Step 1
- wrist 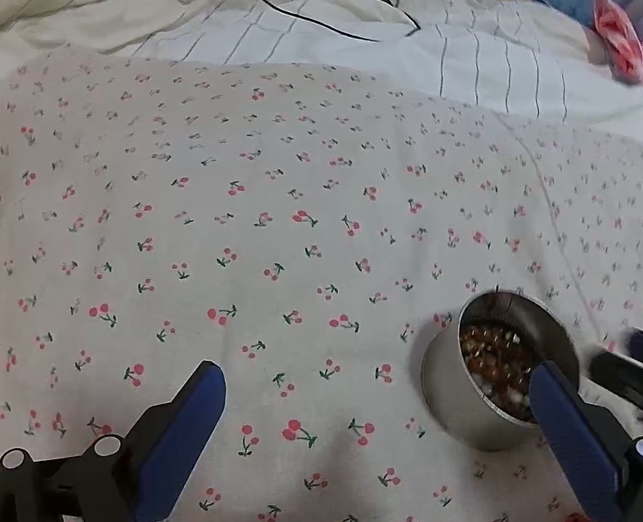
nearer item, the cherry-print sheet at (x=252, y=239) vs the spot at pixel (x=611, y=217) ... the cherry-print sheet at (x=252, y=239)
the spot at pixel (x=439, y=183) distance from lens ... 347 millimeters
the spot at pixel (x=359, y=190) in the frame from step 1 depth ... 315 millimeters
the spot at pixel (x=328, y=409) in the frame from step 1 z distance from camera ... 209 millimeters
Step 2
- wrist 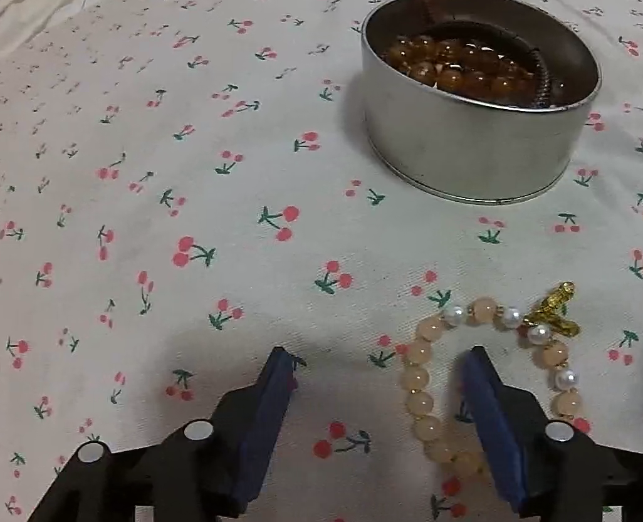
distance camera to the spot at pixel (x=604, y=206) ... 123 millimeters
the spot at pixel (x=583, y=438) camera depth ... 63 millimeters
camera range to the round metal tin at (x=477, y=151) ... 118 millimeters
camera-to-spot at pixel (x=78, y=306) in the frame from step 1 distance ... 217 millimeters
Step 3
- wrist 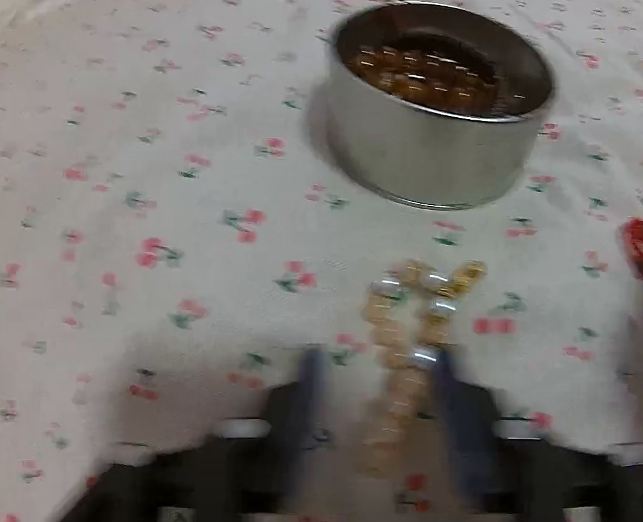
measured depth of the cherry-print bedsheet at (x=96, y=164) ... 172 millimeters
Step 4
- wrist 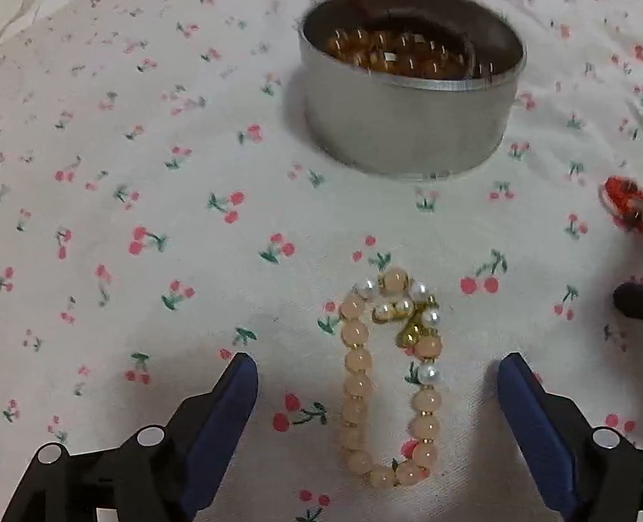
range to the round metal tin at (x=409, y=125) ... 131 millimeters
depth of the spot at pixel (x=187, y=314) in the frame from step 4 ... 133 millimeters
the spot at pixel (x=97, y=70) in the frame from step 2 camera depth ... 233 millimeters
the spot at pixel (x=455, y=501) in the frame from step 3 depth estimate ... 101 millimeters
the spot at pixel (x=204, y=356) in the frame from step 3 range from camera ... 128 millimeters
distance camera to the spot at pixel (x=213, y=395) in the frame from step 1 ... 109 millimeters
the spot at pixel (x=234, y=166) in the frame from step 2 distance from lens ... 161 millimeters
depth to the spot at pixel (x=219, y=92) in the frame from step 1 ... 390 millimeters
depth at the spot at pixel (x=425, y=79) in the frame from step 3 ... 147 millimeters
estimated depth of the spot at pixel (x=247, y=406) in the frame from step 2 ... 89 millimeters
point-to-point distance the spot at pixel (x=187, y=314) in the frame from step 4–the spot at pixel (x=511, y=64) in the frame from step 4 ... 160 millimeters
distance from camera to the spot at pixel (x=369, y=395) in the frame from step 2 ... 115 millimeters
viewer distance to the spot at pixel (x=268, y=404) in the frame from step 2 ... 95 millimeters
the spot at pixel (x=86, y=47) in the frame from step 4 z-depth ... 232 millimeters
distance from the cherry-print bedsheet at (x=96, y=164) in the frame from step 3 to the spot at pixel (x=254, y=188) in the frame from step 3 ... 94 millimeters
